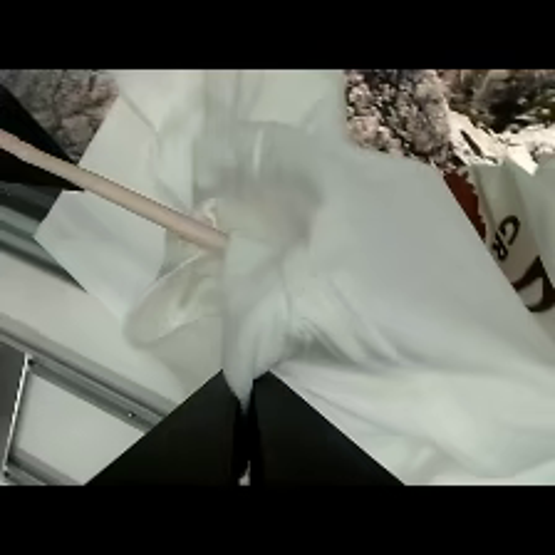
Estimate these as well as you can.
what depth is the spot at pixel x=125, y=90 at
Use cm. 48.0
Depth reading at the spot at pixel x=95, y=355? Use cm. 56.5
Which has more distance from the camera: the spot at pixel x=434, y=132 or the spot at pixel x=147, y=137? spot at pixel x=147, y=137
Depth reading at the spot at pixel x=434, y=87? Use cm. 40.2
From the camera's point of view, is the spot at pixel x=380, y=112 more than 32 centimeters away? Yes
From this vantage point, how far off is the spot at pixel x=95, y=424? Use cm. 58.4
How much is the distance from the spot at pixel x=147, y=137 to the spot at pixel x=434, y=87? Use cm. 23.2
